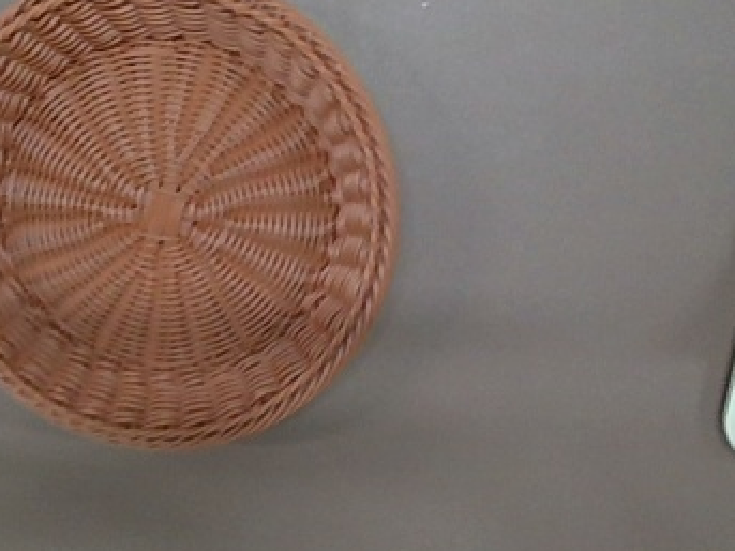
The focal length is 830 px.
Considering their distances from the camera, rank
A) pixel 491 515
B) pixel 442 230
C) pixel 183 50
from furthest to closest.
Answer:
1. pixel 491 515
2. pixel 442 230
3. pixel 183 50

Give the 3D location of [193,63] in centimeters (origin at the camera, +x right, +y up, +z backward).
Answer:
(-11.0, 13.3, -52.3)

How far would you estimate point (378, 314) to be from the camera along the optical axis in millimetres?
519

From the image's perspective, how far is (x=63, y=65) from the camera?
0.511 metres

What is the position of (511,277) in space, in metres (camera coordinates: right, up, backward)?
(0.096, -0.002, -0.575)

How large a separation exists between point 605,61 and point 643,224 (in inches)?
4.35

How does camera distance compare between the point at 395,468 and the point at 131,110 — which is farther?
the point at 395,468

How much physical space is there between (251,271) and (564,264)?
21.2cm

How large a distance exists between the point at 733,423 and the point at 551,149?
233 millimetres

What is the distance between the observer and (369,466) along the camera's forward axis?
1.939ft

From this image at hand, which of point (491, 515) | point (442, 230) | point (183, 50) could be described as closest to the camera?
point (183, 50)

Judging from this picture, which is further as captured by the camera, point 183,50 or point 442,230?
point 442,230

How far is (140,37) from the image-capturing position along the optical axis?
51.3 cm

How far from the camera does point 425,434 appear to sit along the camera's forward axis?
1.935ft

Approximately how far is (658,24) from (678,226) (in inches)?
5.17

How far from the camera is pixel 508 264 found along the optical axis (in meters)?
0.574

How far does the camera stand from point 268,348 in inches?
21.79

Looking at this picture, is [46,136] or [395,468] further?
[395,468]

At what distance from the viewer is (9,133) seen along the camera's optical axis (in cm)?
51.7

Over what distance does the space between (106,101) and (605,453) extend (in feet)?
1.373

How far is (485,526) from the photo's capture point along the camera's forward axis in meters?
0.605

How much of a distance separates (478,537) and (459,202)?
0.800 feet

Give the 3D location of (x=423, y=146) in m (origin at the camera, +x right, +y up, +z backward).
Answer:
(0.036, 0.084, -0.556)
